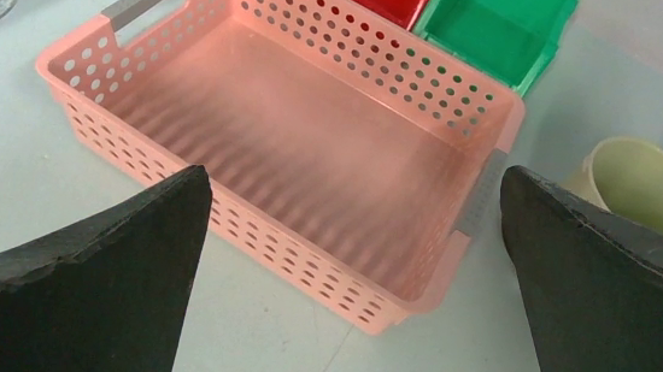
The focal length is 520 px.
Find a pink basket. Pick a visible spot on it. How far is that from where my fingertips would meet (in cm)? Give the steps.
Where the fingertips would meet: pixel (352, 176), depth: about 14.9 cm
Pink basket: pixel (348, 133), depth: about 45.0 cm
Forward = object depth - fingertip depth = 45.0 - 14.9 = 30.1 cm
Right of the fingertips: about -0.4 cm
Down from the fingertips: about -0.3 cm
Total distance = sqrt(forward^2 + right^2 + down^2) = sqrt(30.1^2 + (-0.4)^2 + (-0.3)^2) = 30.1 cm
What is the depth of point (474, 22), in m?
0.59
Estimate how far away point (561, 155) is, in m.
0.49
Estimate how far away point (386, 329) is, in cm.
32.5
